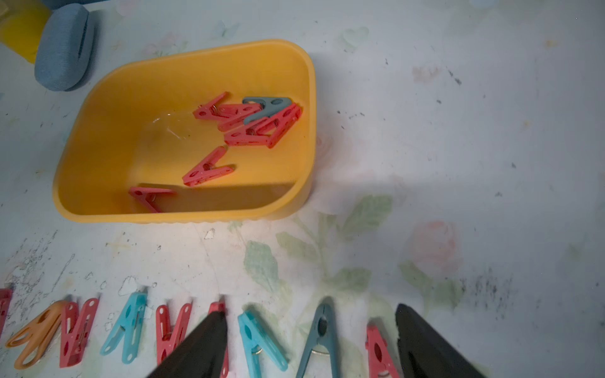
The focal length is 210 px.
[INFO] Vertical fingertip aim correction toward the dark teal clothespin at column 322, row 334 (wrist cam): down
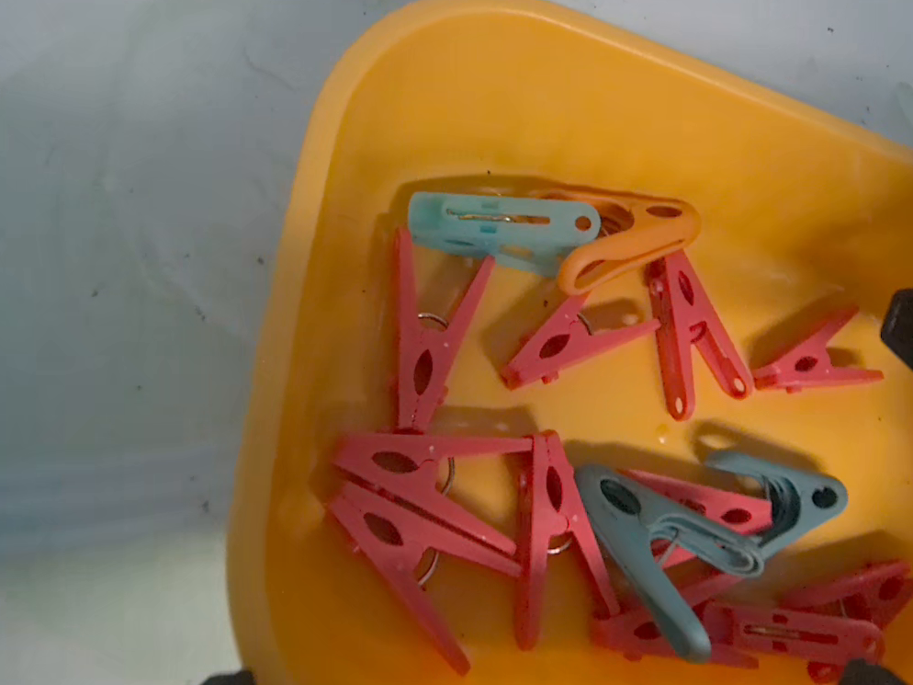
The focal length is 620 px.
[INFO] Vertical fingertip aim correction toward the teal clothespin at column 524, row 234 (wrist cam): up
